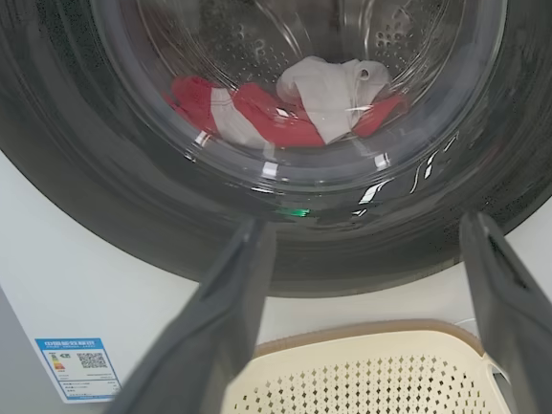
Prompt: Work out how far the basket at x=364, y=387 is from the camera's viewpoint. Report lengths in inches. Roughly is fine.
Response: about 21 inches

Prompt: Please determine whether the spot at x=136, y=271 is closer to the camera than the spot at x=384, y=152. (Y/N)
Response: N

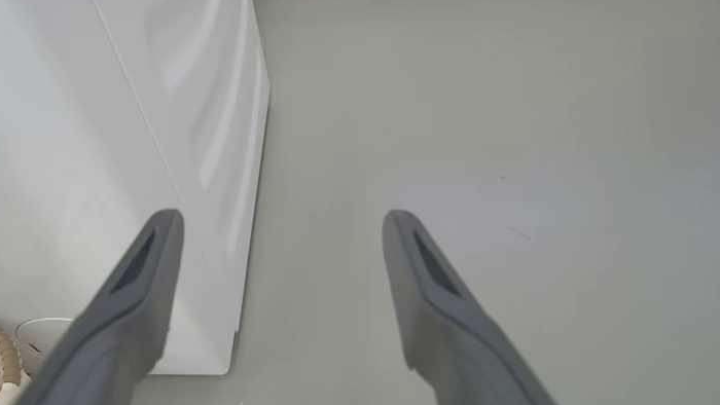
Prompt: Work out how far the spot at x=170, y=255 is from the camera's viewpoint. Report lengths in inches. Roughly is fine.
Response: about 3 inches

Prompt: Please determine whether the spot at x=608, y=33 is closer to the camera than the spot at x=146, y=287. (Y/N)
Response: N

